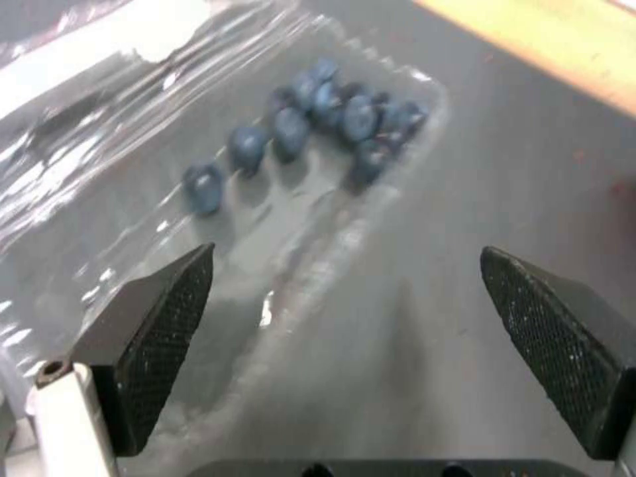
If I drew a straight line from the spot at pixel 136,246 to the spot at pixel 198,103, how long would it be, in meters?
=> About 0.082 meters
What's the range from the camera to the spot at pixel 385,88, in meters?
=> About 0.239 meters
Let me know the depth of the spot at pixel 576,195. [meters]
=> About 0.223 meters
